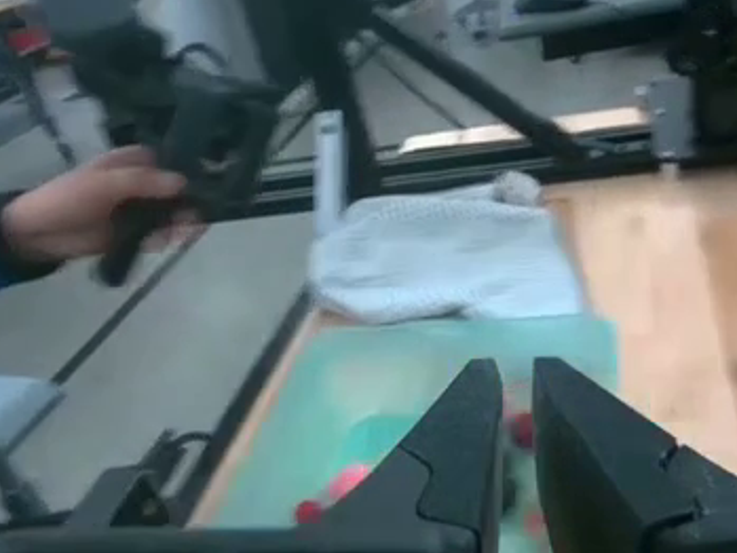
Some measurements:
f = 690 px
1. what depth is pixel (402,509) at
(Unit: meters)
about 0.061 meters
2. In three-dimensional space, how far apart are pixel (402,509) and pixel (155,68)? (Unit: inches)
about 16.2 inches
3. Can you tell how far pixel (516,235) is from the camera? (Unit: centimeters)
about 56.2 centimeters
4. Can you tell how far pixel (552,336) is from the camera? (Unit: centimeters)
about 39.4 centimeters
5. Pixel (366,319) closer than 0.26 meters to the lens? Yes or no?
no
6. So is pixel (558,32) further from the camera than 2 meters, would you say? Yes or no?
no
